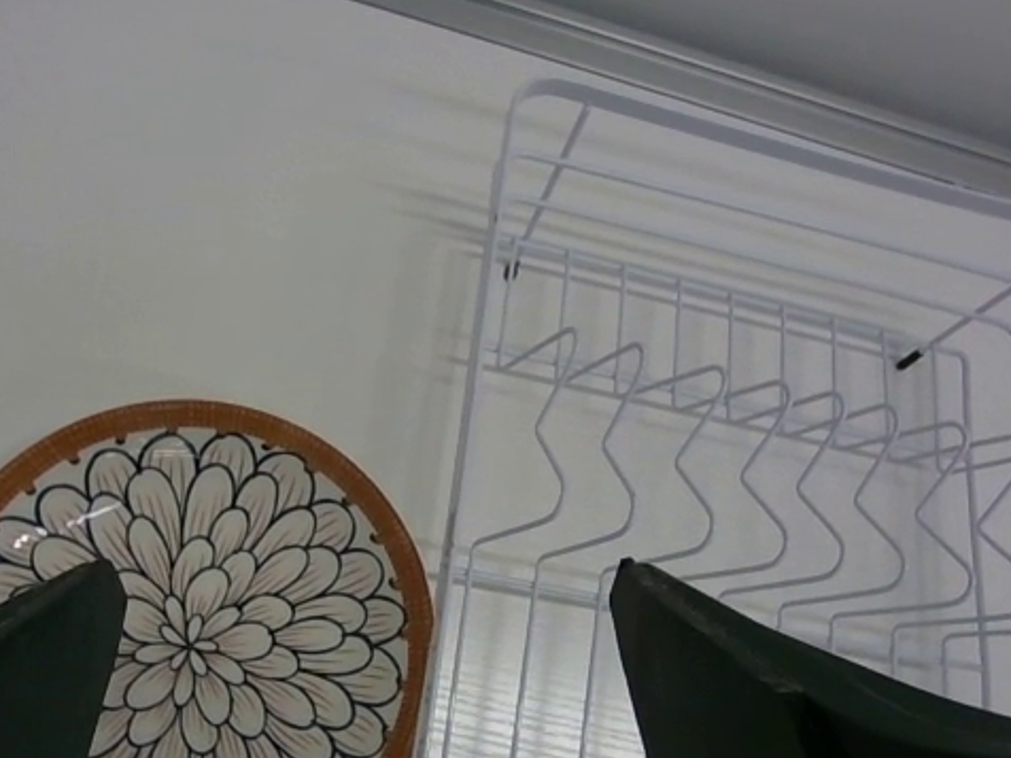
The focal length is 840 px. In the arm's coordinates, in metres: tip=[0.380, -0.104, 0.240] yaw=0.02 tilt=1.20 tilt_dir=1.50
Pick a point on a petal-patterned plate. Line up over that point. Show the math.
Petal-patterned plate: at (255, 727)
Going straight down, the gripper lands at: (276, 682)
Gap right in the image: about -0.007 m
Gap up in the image: about -0.019 m
Image right, in the arm's axes = (cos(yaw), sin(yaw)) = (cos(0.02), sin(0.02)) = (1.000, 0.020)
Image up, in the arm's axes = (-sin(yaw), cos(yaw)) = (-0.020, 1.000)
Move = gap right * image right + gap up * image up = -0.007 * (1.000, 0.020) + (-0.019) * (-0.020, 1.000) = (-0.007, -0.019) m
New position = tip + move = (0.380, -0.104) + (-0.007, -0.019) = (0.373, -0.123) m
Length of the move = sqrt((-0.007)^2 + (-0.019)^2) = 0.02025 m
Lined up before the move (within 0.02 m)? 0.02025 >= 0.02, so no
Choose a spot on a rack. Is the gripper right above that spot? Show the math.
Rack: at (746, 391)
Going straight down, the gripper lands at: (276, 682)
Gap right in the image: about 0.247 m
Gap up in the image: about 0.153 m
Image right, in the arm's axes = (cos(yaw), sin(yaw)) = (cos(0.02), sin(0.02)) = (1.000, 0.020)
Image up, in the arm's axes = (-sin(yaw), cos(yaw)) = (-0.020, 1.000)
Move = gap right * image right + gap up * image up = 0.247 * (1.000, 0.020) + 0.153 * (-0.020, 1.000) = (0.244, 0.158) m
New position = tip + move = (0.380, -0.104) + (0.244, 0.158) = (0.624, 0.054) m
Length of the move = sqrt(0.244^2 + 0.158^2) = 0.291 m
Lined up (within 0.02 m)? 0.291 >= 0.02, so no
